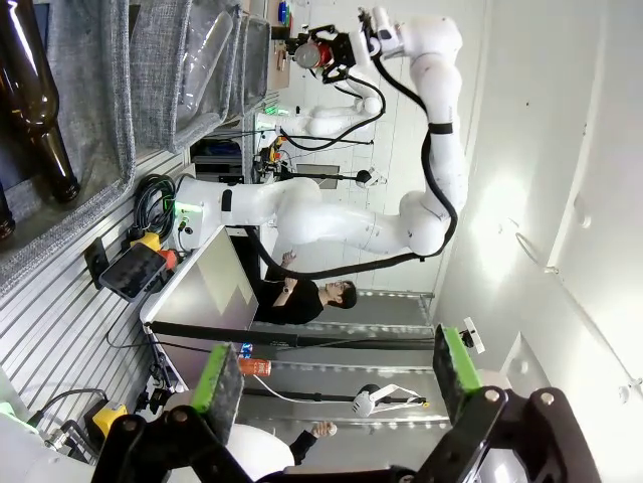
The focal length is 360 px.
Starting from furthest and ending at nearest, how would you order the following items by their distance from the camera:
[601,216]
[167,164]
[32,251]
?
[601,216], [167,164], [32,251]

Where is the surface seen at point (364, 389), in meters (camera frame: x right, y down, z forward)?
(0.180, 0.627, 1.510)

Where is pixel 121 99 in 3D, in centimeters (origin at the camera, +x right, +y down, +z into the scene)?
(-18.3, -13.5, 27.3)

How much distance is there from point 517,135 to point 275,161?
6.597 ft

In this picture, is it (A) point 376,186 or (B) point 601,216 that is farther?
(A) point 376,186

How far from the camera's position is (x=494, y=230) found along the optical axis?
3076 mm

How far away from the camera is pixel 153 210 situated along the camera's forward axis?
790 mm

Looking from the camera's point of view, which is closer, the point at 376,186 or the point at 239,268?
the point at 239,268

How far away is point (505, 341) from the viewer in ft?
8.849

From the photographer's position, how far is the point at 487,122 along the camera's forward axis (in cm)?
322.9

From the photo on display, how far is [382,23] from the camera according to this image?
605mm

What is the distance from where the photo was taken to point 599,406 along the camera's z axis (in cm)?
144.6

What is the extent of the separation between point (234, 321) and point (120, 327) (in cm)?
54.9

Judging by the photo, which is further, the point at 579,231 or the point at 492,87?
the point at 492,87

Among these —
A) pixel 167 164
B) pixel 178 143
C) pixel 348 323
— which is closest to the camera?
pixel 178 143

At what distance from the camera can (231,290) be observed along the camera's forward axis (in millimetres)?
1215

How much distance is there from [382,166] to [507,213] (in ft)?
5.171

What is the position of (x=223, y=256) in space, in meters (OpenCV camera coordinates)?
(-0.339, 0.028, 1.197)

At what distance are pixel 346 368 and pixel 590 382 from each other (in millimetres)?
2469

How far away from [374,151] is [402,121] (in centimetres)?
46.1

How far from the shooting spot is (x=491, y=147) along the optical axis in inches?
124.49

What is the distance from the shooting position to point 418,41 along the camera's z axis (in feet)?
2.128

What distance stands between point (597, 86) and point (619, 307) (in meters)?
1.277
